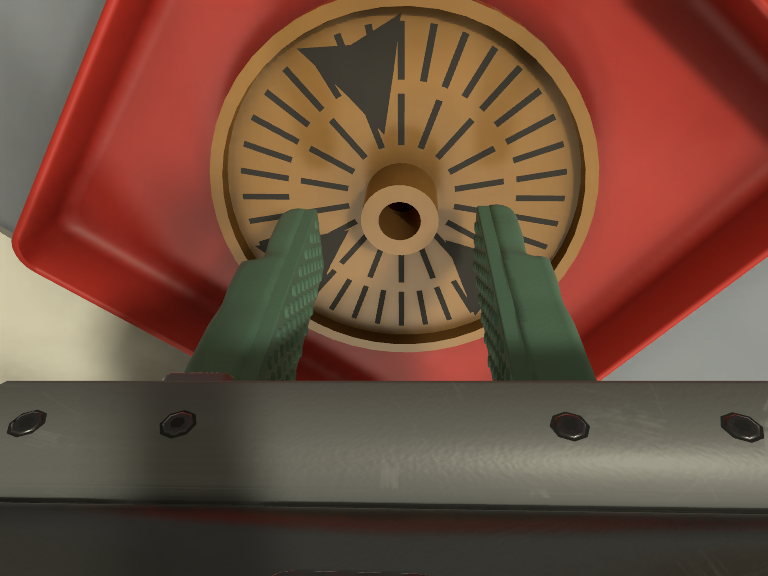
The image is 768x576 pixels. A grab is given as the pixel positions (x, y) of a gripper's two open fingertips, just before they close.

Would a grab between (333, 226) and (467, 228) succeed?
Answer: Yes

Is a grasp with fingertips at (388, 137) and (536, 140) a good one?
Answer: No

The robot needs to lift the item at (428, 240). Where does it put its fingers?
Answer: [[329, 197], [470, 207]]

